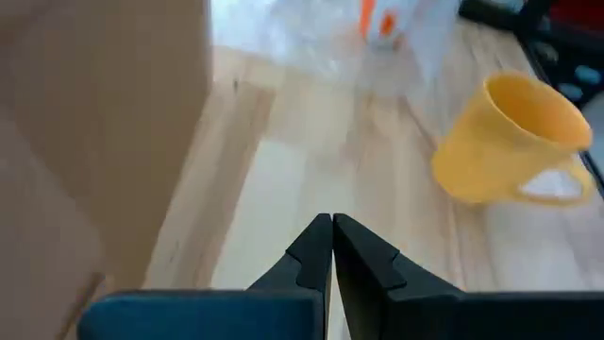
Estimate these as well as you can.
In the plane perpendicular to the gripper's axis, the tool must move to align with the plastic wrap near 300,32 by two centimetres left and nine centimetres up.
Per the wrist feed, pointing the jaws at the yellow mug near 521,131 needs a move up.
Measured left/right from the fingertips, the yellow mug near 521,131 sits fourteen centimetres right.
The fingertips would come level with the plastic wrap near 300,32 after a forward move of thirty-two centimetres.
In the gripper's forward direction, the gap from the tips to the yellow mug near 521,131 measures twelve centimetres.
